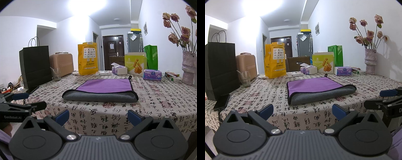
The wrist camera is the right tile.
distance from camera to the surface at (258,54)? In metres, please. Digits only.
2.845
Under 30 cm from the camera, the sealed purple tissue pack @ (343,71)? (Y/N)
N.
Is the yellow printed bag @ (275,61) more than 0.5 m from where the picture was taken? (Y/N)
Y.
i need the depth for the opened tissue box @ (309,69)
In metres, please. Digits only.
0.784
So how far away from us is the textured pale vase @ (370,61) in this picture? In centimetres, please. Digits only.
65.4
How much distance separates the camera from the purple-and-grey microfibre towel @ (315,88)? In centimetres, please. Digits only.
44.3
